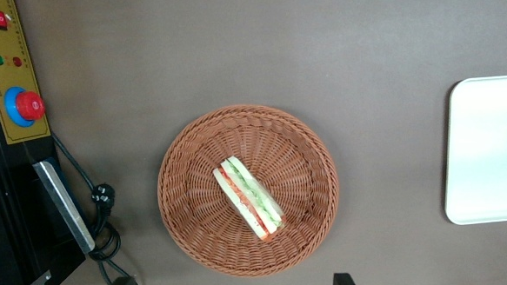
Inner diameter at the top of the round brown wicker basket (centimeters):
27.5 cm
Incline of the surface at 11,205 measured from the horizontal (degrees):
76°
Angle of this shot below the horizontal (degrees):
80°
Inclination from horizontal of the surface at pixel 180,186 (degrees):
57°
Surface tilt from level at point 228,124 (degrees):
56°
